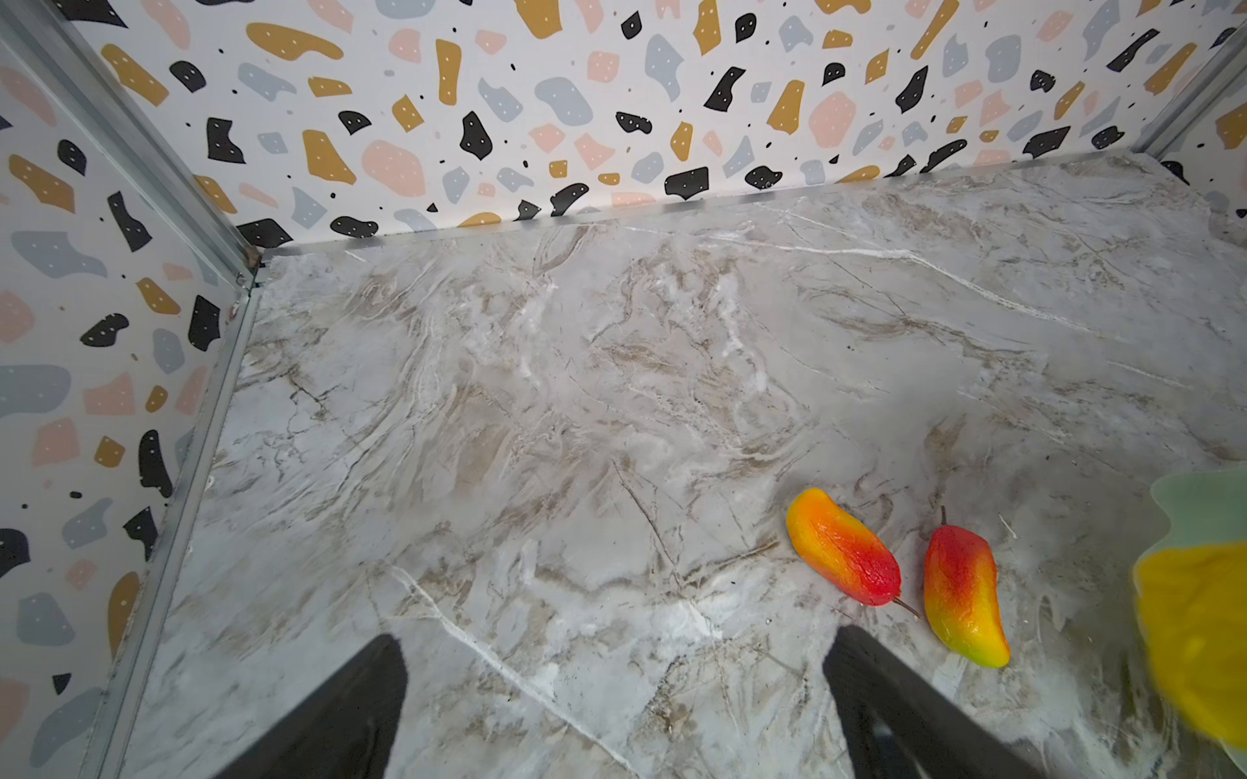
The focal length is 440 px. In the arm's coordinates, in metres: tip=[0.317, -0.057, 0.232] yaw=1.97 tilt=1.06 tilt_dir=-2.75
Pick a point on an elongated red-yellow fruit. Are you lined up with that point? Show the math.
Elongated red-yellow fruit: pixel (838, 544)
Going straight down, the gripper lands at: (611, 701)
Error right in the image ~ 0.152 m
Error up in the image ~ 0.079 m
Image right, in the arm's axes = (cos(yaw), sin(yaw)) = (cos(1.97), sin(1.97)) = (-0.389, 0.921)
Image up, in the arm's axes = (-sin(yaw), cos(yaw)) = (-0.921, -0.389)
Move = error right * image right + error up * image up = 0.152 * (-0.389, 0.921) + 0.079 * (-0.921, -0.389) = (-0.132, 0.109) m
Target = tip + move = (0.317, -0.057) + (-0.132, 0.109) = (0.185, 0.052) m
Distance to move = sqrt((-0.132)**2 + 0.109**2) = 0.171 m
Lined up (within 0.02 m)? 0.171 >= 0.02, so no
